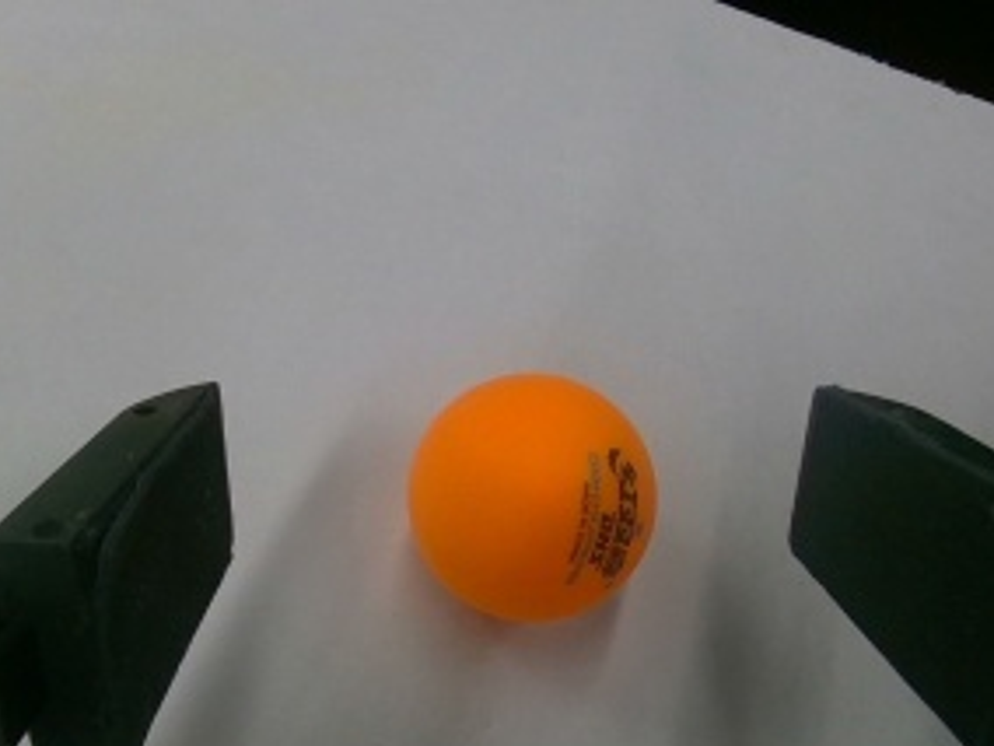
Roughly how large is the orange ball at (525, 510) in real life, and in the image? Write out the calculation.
Real size ≈ 3.8 cm
Edges: (476, 610), (587, 388)
Size in the image = √((587 − 476)² + (610 − 388)²) = 248 px
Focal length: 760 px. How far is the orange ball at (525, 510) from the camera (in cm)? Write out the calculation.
Distance from the camera = focal length × real size ÷ size in the image = 760 × 3.8 ÷ 248 = 11.6 cm
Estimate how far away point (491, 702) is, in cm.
12.7
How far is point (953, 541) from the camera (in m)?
0.076
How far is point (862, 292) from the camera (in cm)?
18.8
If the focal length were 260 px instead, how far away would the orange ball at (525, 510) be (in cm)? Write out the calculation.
Distance from the camera = focal length × real size ÷ size in the image = 260 × 3.8 ÷ 248 = 4.0 cm
